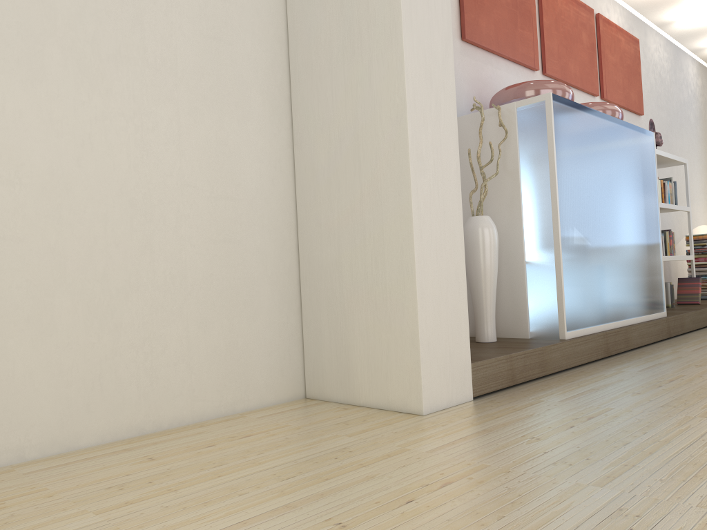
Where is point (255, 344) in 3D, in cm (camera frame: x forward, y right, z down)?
(276, -44, 36)

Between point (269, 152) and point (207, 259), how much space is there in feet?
2.03

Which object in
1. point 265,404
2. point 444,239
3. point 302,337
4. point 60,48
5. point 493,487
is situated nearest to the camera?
point 493,487

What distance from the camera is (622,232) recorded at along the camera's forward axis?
4083mm

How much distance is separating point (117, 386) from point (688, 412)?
2135 mm

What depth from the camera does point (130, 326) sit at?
7.73 ft

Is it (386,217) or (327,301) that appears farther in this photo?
(327,301)

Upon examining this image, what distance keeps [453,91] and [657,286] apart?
270 centimetres

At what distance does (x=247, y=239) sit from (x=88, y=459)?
1.13 m

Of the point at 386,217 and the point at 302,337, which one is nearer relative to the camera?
the point at 386,217

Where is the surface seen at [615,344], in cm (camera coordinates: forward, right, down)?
(383, 164, 50)

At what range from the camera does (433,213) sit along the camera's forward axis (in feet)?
8.41

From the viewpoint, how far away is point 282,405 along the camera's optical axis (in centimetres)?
280

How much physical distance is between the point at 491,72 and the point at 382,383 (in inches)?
105

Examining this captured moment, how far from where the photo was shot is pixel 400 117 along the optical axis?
250 cm

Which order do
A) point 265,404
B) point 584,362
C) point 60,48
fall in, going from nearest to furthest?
1. point 60,48
2. point 265,404
3. point 584,362

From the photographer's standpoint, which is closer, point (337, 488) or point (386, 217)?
point (337, 488)

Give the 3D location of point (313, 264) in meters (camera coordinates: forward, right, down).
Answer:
(2.89, -0.19, 0.00)

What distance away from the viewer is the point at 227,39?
275cm

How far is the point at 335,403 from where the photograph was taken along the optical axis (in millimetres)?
2788

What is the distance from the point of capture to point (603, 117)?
3961 millimetres

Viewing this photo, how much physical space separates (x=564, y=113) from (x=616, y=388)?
1.63m

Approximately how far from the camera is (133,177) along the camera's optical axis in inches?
94.4
